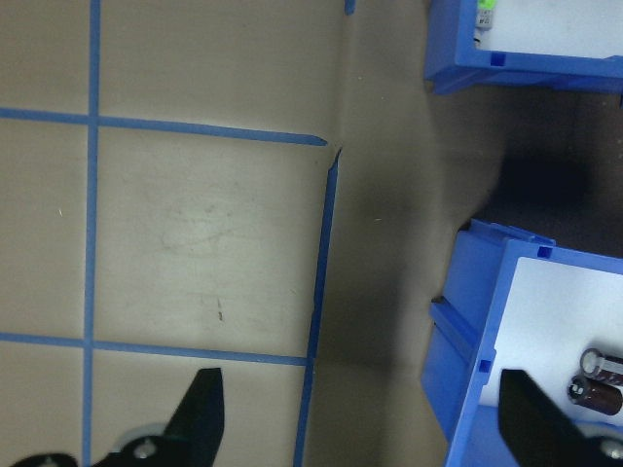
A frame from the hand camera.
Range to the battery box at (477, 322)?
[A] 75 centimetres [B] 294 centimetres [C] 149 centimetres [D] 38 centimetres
[D]
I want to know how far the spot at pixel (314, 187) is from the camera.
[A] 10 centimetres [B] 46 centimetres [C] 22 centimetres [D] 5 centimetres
[B]
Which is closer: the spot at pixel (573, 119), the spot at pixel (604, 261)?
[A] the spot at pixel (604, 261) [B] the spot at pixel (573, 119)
[A]
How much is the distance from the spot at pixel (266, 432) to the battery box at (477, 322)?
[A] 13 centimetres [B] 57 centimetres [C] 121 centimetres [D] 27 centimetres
[D]
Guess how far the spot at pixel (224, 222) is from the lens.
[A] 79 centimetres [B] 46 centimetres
[B]
